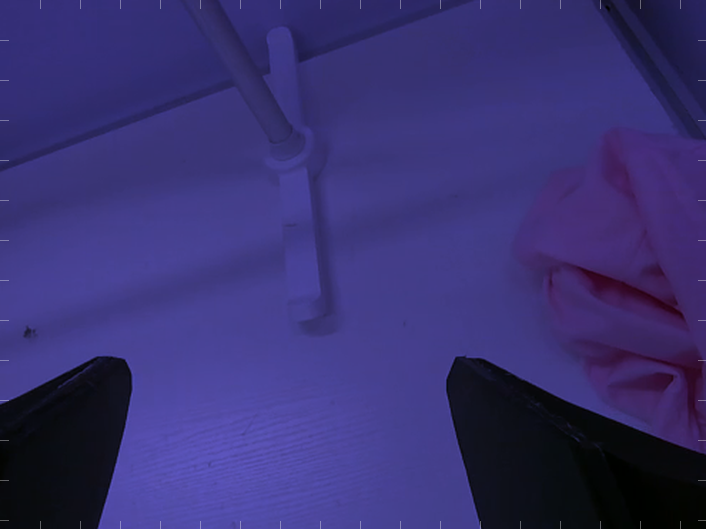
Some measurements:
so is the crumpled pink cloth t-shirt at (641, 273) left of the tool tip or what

No

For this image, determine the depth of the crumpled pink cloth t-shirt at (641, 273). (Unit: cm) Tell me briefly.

The range from the camera to the crumpled pink cloth t-shirt at (641, 273) is 34.4 cm.

